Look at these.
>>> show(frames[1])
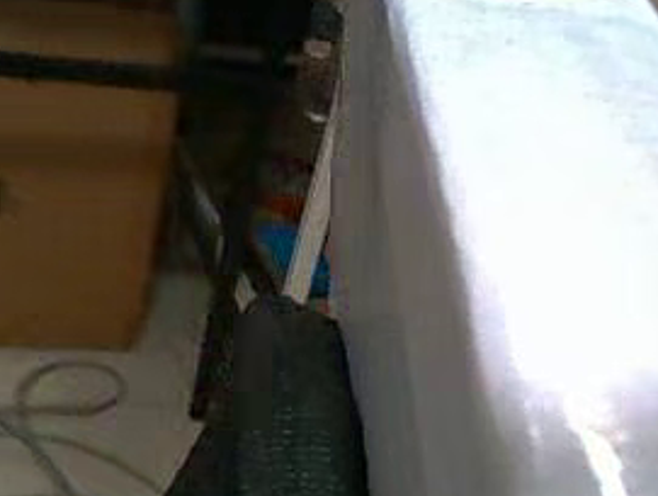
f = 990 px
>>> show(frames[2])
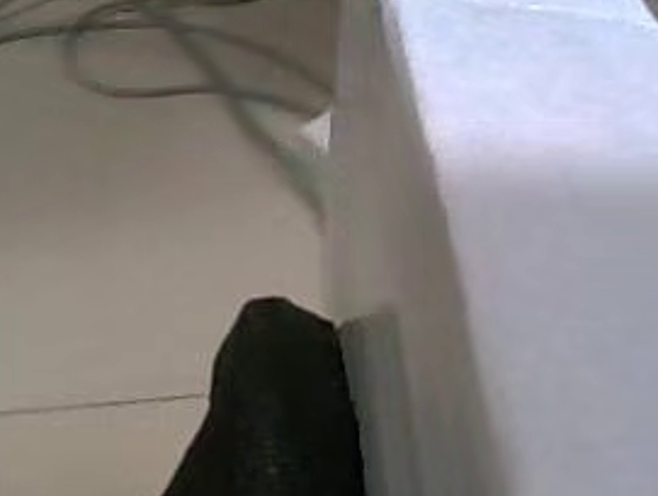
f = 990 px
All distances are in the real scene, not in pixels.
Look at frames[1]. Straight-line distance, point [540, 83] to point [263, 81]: 1038 mm.
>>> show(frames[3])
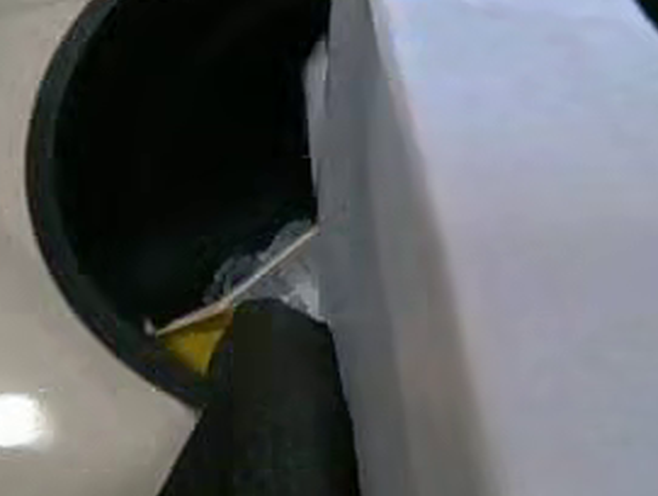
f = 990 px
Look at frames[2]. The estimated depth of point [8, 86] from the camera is 999 mm.
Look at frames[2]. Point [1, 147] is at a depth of 951 mm.
